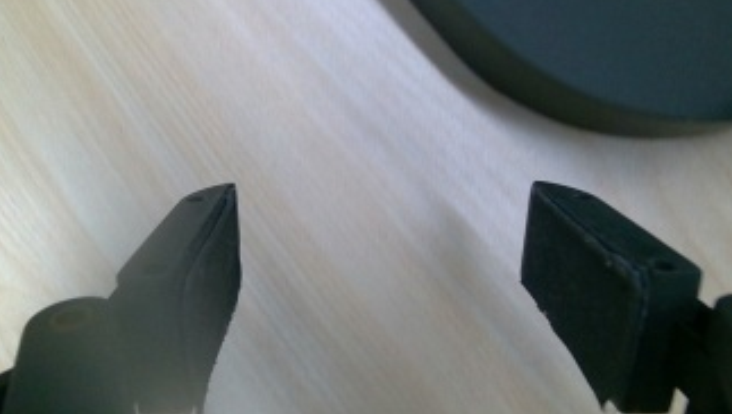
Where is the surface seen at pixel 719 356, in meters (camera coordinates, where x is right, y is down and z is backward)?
(0.043, 0.018, -0.063)

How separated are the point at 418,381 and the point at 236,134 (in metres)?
0.095

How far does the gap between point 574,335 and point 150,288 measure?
6.8 centimetres

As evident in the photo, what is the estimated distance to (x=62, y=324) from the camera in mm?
63

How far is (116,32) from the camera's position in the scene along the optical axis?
157mm

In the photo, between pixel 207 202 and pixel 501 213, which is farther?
pixel 501 213

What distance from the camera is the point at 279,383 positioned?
15.3 cm

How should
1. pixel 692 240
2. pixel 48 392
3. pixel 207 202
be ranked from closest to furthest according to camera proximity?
pixel 48 392 → pixel 207 202 → pixel 692 240

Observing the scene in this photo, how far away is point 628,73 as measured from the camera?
0.489 ft

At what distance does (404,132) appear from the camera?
0.500 ft

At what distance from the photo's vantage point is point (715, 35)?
0.486 feet

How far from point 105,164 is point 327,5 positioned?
8.9 centimetres

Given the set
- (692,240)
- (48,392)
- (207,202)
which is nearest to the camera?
(48,392)

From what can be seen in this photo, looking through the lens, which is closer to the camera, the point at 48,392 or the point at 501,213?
the point at 48,392

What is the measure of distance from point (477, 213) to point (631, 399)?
82mm

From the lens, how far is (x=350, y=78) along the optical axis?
154 millimetres

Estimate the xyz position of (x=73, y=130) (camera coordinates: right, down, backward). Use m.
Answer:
(-0.097, -0.026, -0.157)

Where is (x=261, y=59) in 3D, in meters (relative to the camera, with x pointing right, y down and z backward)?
(-0.034, -0.047, -0.155)

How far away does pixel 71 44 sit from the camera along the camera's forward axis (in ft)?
0.516

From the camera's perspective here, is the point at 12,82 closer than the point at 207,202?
No

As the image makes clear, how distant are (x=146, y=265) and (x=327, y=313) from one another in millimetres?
89

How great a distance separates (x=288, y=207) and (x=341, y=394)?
6.0 centimetres

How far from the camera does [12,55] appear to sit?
158 mm
